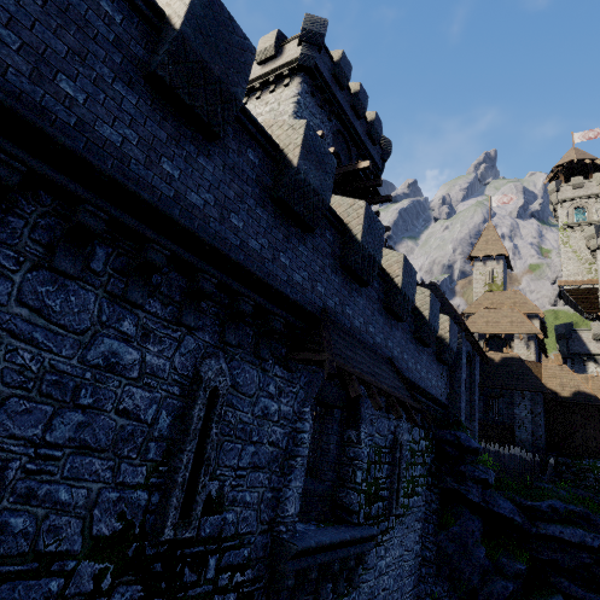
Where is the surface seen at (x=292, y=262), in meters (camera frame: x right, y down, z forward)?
(-0.18, -0.78, 7.89)

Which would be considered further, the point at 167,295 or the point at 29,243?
the point at 167,295

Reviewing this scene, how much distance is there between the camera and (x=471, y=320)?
3947cm

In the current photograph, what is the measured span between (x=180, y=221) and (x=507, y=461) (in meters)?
25.6

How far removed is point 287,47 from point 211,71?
62.5ft

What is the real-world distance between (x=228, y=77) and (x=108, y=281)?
3524 mm

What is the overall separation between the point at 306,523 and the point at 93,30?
400 inches

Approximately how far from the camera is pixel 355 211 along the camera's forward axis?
995 cm

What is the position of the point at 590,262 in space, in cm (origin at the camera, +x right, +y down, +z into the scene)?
(3942, -530, 5612)

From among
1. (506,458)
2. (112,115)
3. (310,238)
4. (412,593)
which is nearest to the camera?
(112,115)

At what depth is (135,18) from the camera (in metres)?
4.86

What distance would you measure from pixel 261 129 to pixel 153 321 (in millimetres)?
4179

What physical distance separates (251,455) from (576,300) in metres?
61.9

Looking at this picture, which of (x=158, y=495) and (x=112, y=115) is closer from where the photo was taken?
(x=112, y=115)

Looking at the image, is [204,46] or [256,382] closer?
[204,46]

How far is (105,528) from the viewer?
483cm

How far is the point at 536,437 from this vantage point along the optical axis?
2820 cm

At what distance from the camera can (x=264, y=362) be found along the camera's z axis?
7.67 metres

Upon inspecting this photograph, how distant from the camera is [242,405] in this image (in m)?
7.06

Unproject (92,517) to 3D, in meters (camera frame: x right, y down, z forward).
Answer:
(-2.57, 2.67, 4.69)

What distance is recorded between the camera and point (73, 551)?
4.49m

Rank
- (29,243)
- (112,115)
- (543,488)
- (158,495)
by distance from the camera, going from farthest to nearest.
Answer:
(543,488) → (158,495) → (112,115) → (29,243)

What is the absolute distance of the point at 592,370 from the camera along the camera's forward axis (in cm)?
4553
